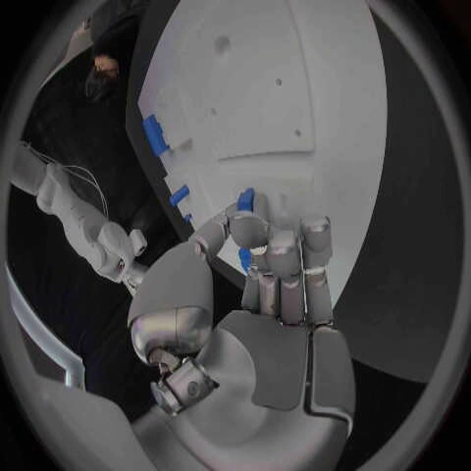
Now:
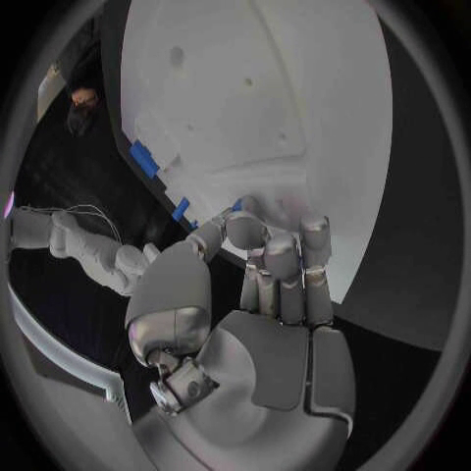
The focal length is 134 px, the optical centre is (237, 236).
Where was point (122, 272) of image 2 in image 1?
[103, 248]
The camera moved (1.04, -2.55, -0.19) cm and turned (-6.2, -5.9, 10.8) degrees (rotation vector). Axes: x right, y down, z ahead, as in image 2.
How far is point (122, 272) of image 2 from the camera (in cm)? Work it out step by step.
Same point in image 1: (103, 248)
Lens distortion: too large to triangulate
Estimated depth: about 25.6 cm
